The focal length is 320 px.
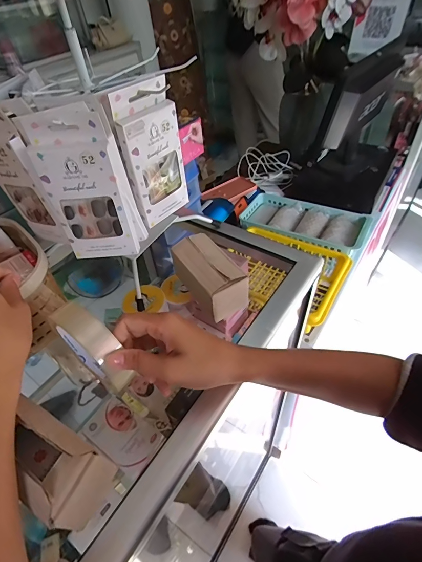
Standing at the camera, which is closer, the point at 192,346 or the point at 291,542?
the point at 192,346

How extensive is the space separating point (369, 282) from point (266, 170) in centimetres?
100.0

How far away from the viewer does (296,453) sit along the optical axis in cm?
116.4

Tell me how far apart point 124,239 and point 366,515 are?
4.195 ft

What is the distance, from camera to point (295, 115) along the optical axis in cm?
102.5

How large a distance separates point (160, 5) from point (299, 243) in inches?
81.39

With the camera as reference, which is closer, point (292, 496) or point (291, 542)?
point (291, 542)

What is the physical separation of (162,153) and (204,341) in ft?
0.68

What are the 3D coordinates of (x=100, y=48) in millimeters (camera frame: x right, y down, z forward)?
(-567, -1194, 1628)

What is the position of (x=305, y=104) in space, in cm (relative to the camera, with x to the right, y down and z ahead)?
(30.1, -56.2, 100.9)

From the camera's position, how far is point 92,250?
34.2cm

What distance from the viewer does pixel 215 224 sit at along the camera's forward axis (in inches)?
19.77

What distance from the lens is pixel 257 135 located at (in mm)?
2382

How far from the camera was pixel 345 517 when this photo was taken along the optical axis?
1093mm

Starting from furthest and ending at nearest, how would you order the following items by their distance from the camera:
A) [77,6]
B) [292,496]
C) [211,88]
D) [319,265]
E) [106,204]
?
[211,88]
[77,6]
[292,496]
[319,265]
[106,204]

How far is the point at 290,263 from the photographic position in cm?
45.3

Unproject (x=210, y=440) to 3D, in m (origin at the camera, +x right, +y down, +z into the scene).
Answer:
(-0.001, 0.625, 1.241)

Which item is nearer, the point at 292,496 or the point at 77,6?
the point at 292,496

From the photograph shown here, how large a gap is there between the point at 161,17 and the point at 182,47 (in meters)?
0.23

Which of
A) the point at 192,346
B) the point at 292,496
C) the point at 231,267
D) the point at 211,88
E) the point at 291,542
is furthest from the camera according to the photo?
the point at 211,88

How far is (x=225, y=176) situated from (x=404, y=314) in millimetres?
1133

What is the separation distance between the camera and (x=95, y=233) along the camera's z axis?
0.33 m

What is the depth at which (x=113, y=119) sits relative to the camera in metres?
0.29
